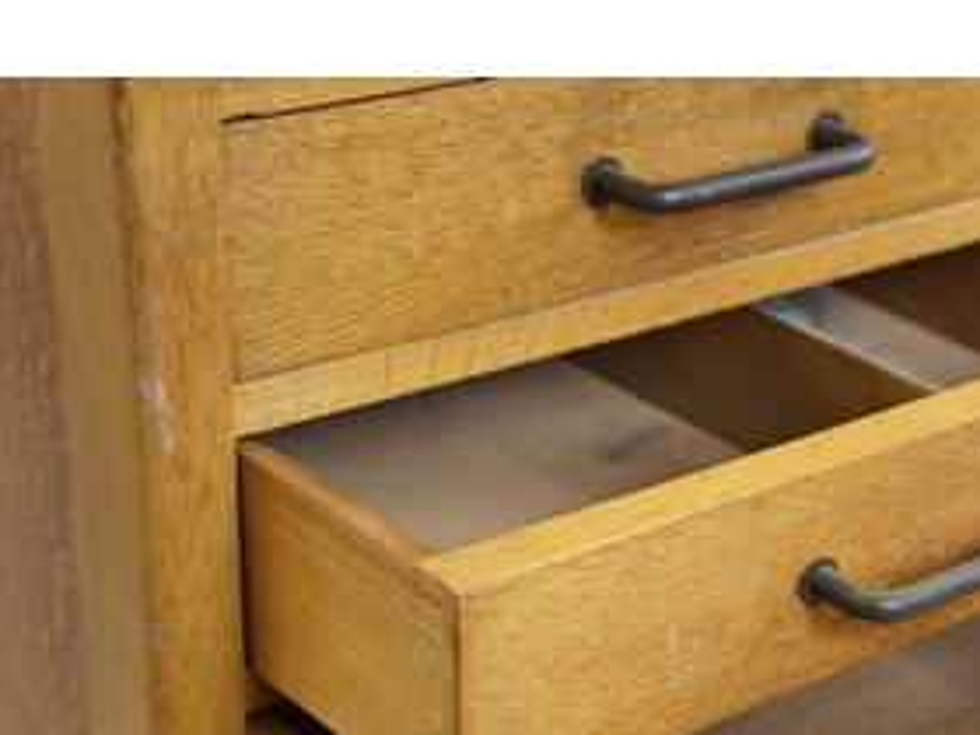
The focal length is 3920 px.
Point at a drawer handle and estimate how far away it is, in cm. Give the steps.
Location: (736, 183)
Edge pixels: (586, 197), (876, 148)
Apparent span = √((876 − 586)² + (197 − 148)²) = 294 px
Actual span ≈ 11.0 cm
Distance = focal length × actual span / apparent span = 3920 × 11.0 / 294 = 146.7 cm
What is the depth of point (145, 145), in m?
1.282
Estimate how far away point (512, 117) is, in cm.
138.0
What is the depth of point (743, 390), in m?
1.531
